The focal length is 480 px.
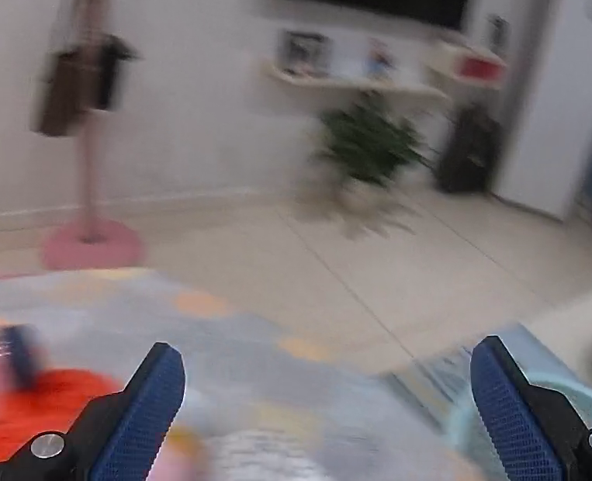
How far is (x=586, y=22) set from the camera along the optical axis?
1935 mm

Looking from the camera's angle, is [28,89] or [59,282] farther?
[28,89]

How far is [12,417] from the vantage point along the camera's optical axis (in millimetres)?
203

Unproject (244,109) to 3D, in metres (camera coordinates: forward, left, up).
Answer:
(1.819, 0.205, 0.510)

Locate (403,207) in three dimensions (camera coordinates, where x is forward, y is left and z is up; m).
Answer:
(2.300, -0.528, 0.161)

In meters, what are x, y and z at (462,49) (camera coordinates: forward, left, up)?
(2.043, -0.784, 0.910)

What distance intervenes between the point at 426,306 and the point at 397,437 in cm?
143.7

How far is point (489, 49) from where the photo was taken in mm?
2246

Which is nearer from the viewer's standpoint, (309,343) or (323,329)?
(309,343)

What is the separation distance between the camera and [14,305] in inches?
12.34

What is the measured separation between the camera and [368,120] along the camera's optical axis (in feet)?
6.54

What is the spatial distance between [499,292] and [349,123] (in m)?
0.94

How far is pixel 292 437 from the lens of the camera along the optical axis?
273 millimetres

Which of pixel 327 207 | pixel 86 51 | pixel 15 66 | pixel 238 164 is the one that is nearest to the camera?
pixel 86 51

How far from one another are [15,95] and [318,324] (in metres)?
1.28

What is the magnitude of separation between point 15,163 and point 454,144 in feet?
6.92

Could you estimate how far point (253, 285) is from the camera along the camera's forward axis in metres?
1.59

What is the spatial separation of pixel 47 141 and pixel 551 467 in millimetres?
1754

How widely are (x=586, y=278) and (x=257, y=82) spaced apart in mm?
1777

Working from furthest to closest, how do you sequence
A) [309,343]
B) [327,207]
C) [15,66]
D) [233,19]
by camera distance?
[327,207] > [233,19] > [15,66] > [309,343]

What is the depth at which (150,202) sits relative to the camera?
1833 millimetres

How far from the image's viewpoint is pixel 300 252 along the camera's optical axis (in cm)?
181.3

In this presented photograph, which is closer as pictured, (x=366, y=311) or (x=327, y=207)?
(x=366, y=311)
